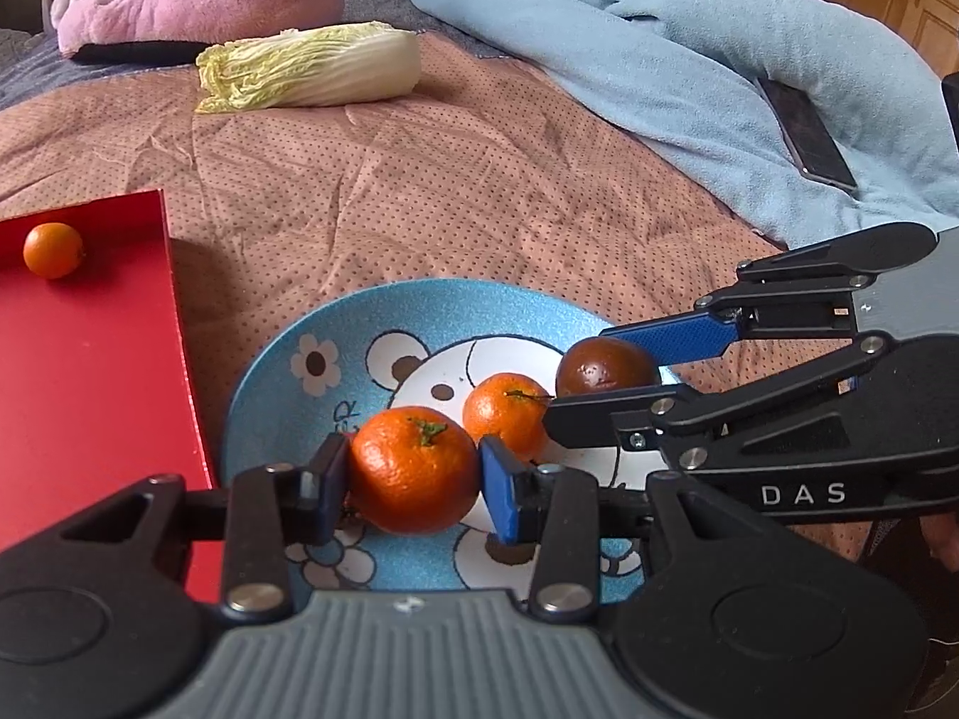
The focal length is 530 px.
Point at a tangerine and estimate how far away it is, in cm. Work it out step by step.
Pixel: (412, 465)
Edges: (414, 406), (414, 533)
Size in the image = 533 - 406 = 127 px
Real size ≈ 3.6 cm
Depth = focal length × real size / size in the image = 530 × 3.6 / 127 = 15.0 cm
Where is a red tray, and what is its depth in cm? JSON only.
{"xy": [33, 397], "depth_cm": 19.2}
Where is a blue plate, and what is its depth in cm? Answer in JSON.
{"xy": [409, 343], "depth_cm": 25.7}
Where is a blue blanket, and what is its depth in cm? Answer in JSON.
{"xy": [657, 38], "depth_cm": 45.3}
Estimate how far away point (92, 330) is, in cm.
22.8
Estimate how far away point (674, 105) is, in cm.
42.8
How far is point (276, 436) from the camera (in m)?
0.196
